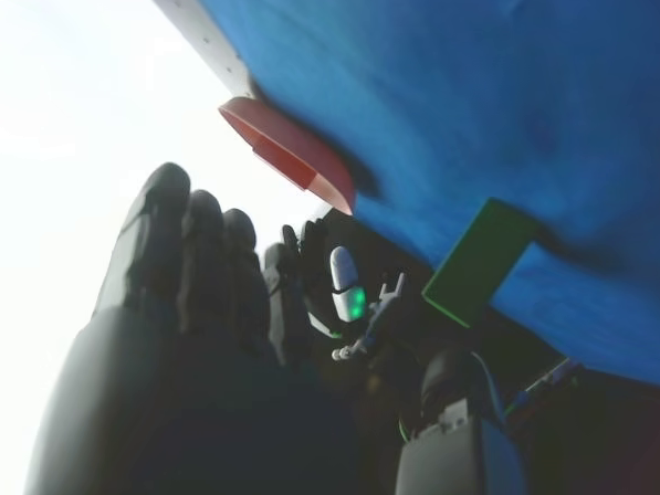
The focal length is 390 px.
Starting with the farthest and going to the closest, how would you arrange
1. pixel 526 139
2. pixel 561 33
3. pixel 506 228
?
pixel 506 228 → pixel 526 139 → pixel 561 33

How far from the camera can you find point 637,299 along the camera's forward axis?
0.168 m

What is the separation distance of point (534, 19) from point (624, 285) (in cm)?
13.9

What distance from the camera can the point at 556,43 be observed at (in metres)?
0.079

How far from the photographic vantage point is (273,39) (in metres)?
0.164

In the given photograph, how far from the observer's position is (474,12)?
0.086 metres

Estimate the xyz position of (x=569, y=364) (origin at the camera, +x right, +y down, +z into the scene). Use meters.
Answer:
(0.300, 0.144, 0.452)

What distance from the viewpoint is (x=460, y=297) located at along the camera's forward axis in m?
0.166

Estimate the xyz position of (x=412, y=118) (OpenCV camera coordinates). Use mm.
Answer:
(32, -50, 153)

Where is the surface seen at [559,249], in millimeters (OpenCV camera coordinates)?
(107, 0, 174)

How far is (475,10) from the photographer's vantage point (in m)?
0.085

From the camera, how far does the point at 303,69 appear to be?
0.573 ft

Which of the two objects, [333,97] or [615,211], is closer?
[615,211]

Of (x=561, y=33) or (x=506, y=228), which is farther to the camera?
(x=506, y=228)

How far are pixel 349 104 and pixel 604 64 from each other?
116 millimetres

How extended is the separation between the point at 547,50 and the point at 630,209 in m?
0.061

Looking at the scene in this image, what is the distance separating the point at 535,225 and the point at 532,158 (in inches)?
1.98

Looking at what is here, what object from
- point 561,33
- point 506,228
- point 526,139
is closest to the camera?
point 561,33

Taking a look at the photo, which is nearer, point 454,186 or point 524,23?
point 524,23

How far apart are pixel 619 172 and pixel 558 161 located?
0.057ft

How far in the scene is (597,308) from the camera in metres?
0.218

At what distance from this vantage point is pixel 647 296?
159mm

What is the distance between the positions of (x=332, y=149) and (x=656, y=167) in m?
0.200
